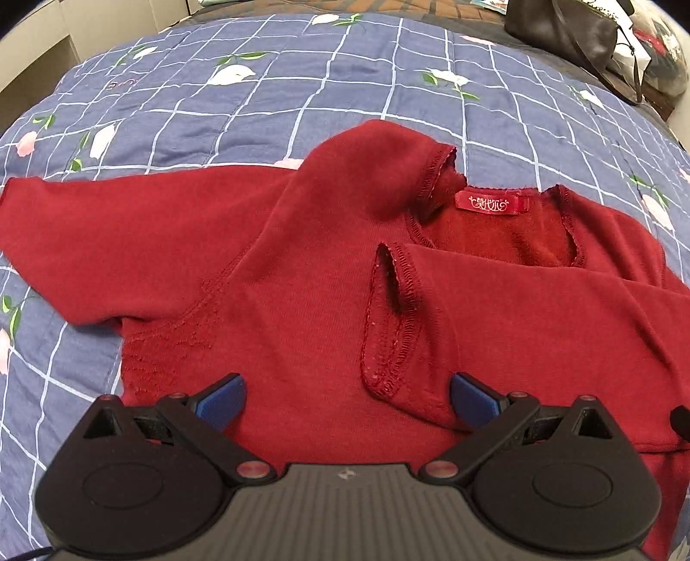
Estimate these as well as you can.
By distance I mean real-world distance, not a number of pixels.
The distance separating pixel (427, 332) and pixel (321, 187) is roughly 0.10 meters.
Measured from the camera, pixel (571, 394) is 0.14 meters away.
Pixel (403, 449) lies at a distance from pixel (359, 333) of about 0.06 meters.
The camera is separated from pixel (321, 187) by 0.17 meters.
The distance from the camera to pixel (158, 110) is 0.25 meters.
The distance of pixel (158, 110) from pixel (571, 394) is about 0.43 meters.
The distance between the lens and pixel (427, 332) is 0.15 meters.
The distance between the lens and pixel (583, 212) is 0.19 meters.
